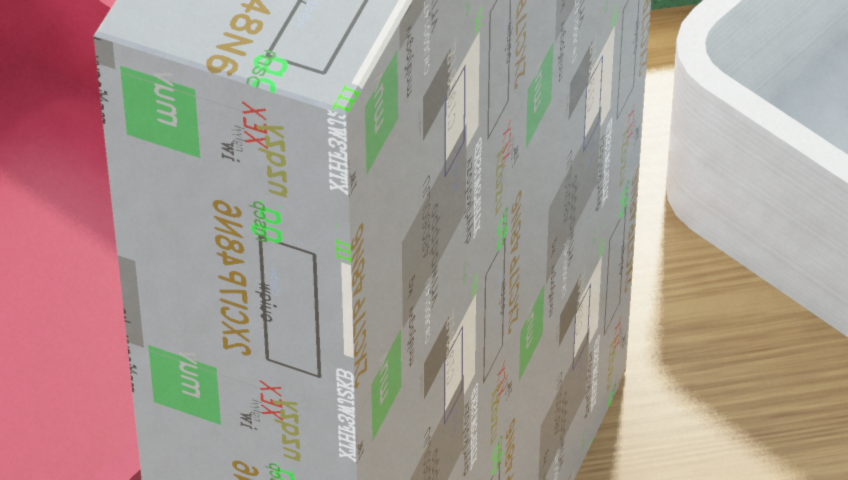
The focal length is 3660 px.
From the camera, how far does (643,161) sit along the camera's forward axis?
109.2 centimetres

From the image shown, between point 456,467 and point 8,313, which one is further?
point 8,313

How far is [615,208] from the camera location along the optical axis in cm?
95.8

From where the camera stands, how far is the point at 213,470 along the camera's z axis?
0.808 m

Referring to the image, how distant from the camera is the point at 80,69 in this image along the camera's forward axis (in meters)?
1.101

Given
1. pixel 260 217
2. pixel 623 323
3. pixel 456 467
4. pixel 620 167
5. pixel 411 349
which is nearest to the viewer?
pixel 260 217

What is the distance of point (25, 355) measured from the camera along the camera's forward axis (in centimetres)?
104.3

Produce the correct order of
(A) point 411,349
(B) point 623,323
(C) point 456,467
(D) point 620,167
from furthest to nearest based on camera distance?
(B) point 623,323 → (D) point 620,167 → (C) point 456,467 → (A) point 411,349

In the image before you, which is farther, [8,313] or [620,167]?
[8,313]

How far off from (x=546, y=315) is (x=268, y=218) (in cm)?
20.0

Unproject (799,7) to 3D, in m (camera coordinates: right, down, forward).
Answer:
(0.111, -0.069, 1.082)

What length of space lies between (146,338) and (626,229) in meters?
0.232

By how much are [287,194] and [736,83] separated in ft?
1.080

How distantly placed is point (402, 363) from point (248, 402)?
0.117 feet

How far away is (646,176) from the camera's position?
108.8 cm

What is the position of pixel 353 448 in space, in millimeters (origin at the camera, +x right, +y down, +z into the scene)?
(-15, 44, 779)

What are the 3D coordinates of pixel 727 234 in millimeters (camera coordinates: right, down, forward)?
(88, -2, 1063)

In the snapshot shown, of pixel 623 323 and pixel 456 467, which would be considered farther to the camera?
pixel 623 323

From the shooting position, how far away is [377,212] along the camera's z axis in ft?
2.416

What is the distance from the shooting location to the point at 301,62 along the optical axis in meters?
0.702

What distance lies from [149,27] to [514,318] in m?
0.202

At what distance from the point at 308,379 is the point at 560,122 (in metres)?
0.129

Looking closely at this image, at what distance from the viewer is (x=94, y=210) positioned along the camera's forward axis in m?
1.077
